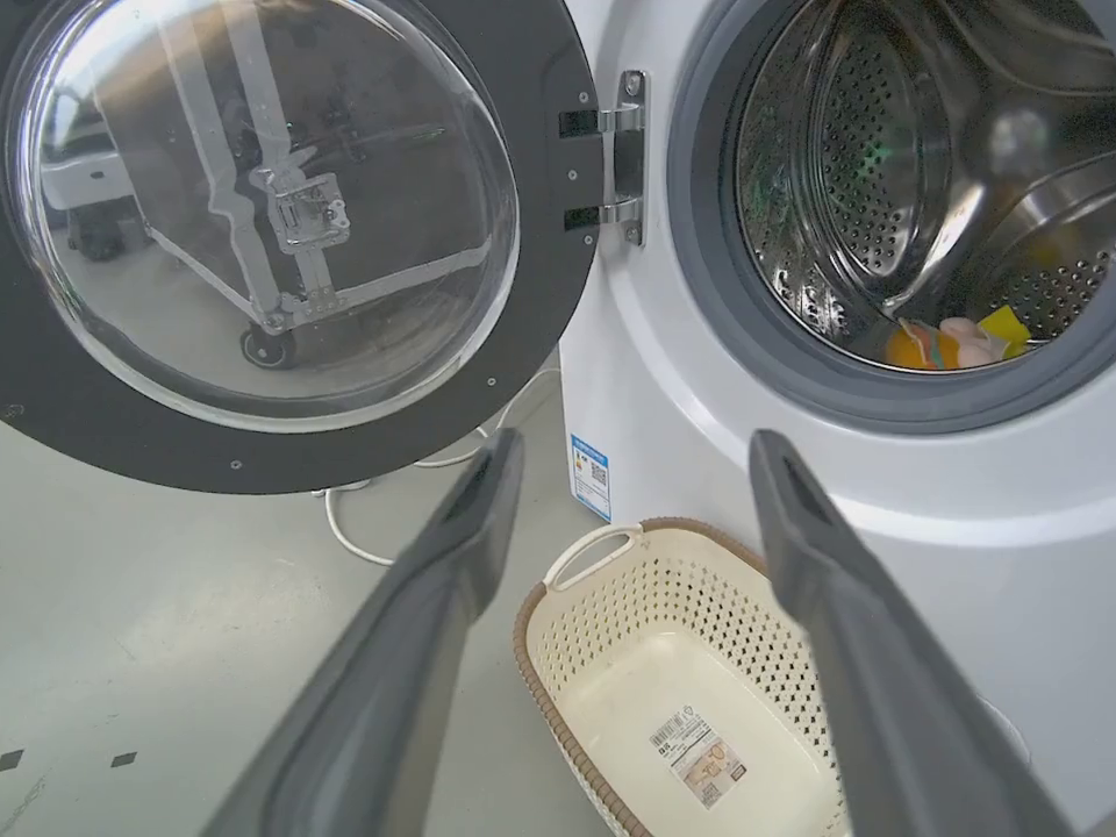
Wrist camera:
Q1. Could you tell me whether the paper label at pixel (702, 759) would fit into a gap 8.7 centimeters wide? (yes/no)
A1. Yes

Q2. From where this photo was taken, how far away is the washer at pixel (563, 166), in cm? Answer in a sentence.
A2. Looking through the camera, the washer at pixel (563, 166) is about 45.7 centimeters away.

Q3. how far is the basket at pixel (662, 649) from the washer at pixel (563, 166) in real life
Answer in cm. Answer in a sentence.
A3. The basket at pixel (662, 649) lies at a distance from the washer at pixel (563, 166) of about 50.6 centimeters.

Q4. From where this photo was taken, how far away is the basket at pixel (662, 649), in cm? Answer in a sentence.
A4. The camera is separated from the basket at pixel (662, 649) by 63.8 centimeters.

